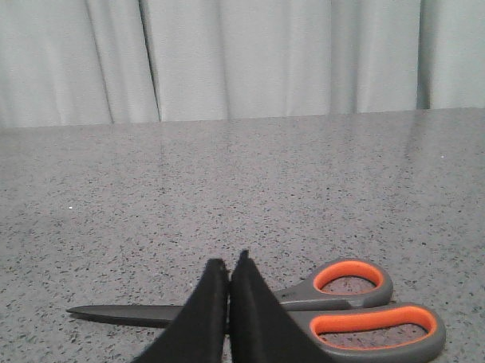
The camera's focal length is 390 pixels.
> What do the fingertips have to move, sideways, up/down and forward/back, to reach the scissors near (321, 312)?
Right by 4.9 cm, down by 7.0 cm, forward by 7.3 cm
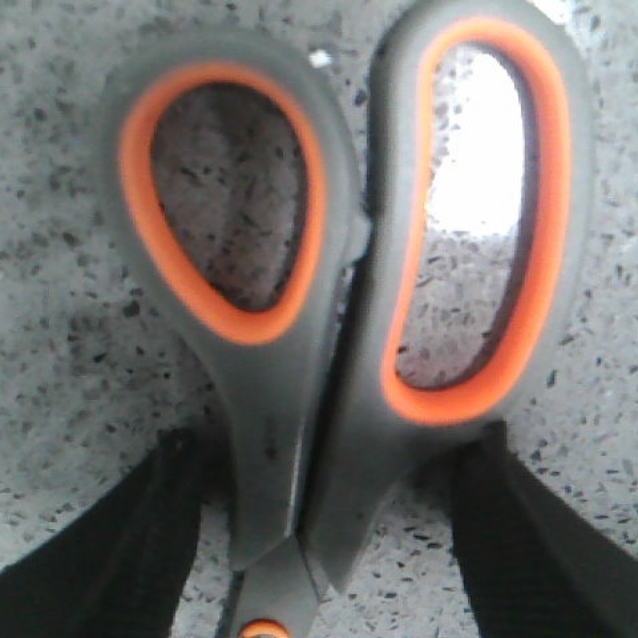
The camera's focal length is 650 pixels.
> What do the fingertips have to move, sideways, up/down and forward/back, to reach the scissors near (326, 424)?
Left by 0.1 cm, up by 1.1 cm, forward by 0.1 cm
